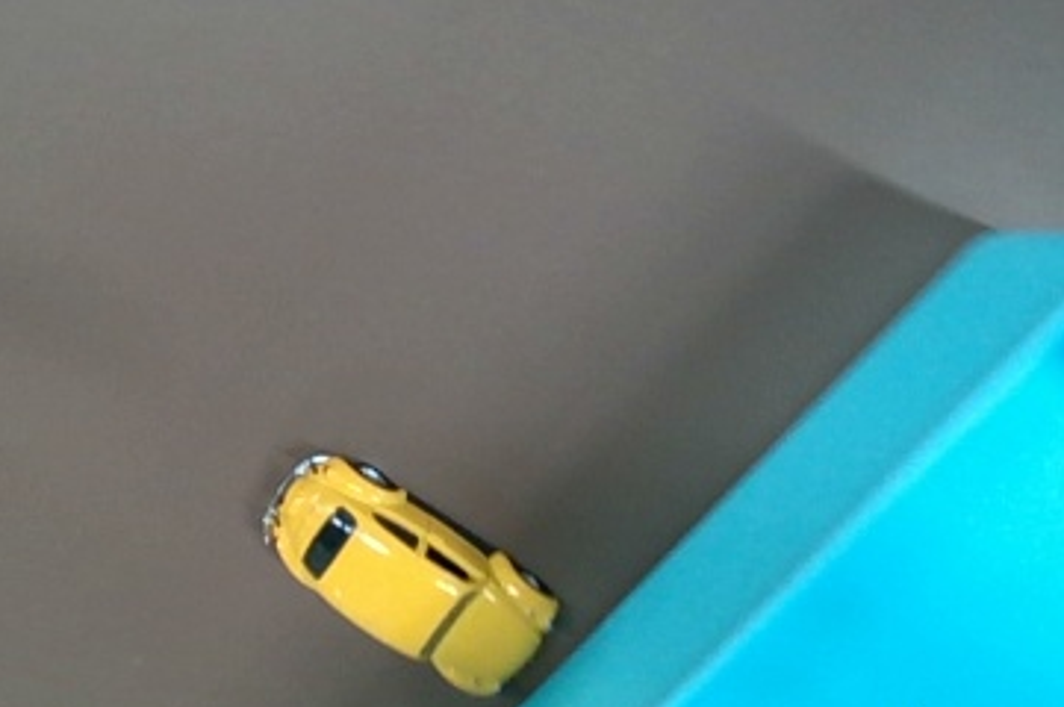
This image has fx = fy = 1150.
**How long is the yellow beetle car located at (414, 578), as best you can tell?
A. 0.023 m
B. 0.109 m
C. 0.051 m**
B. 0.109 m

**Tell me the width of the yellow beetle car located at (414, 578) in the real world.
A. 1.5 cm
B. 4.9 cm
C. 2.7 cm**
B. 4.9 cm

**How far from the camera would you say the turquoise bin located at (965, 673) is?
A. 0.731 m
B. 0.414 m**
B. 0.414 m

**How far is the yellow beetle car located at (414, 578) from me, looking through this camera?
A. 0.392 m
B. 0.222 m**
A. 0.392 m

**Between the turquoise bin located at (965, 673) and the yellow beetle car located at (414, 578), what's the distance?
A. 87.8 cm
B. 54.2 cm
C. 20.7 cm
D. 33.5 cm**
C. 20.7 cm

